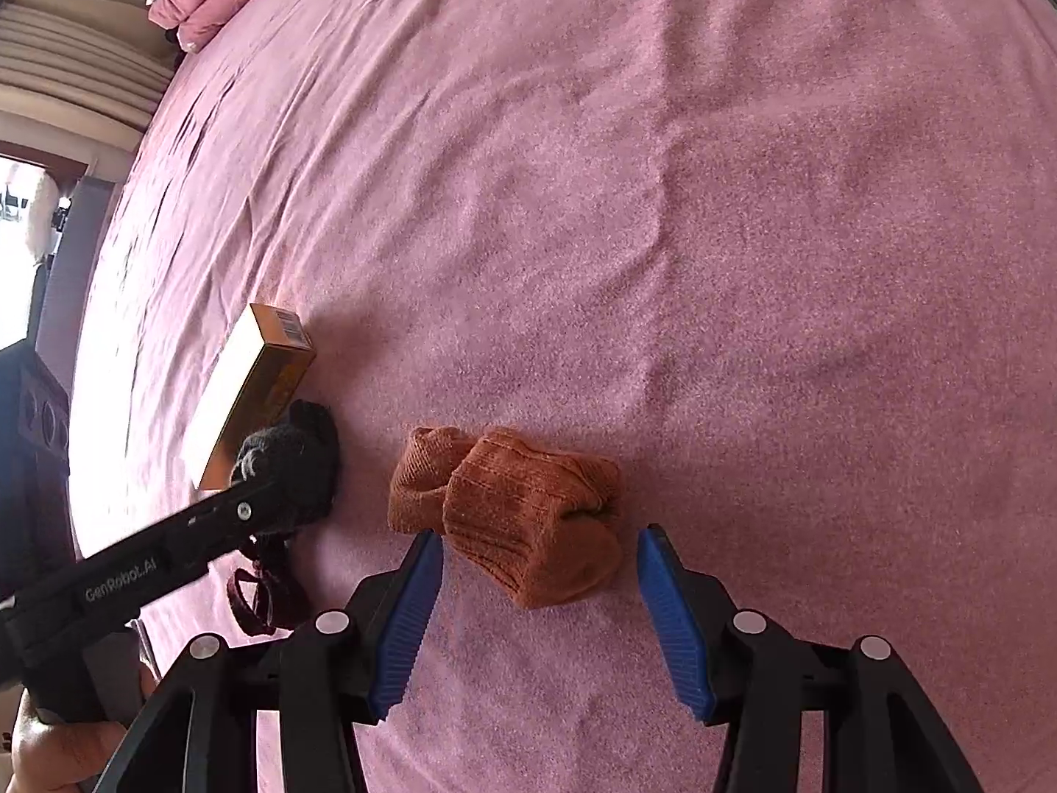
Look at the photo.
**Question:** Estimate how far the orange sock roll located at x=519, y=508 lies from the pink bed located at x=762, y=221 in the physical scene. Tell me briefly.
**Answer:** Roughly 12.3cm in a straight line.

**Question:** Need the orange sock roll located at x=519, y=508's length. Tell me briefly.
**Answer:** Around 7.6cm long.

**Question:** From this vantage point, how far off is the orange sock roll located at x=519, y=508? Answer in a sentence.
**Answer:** It's about 11.9cm away.

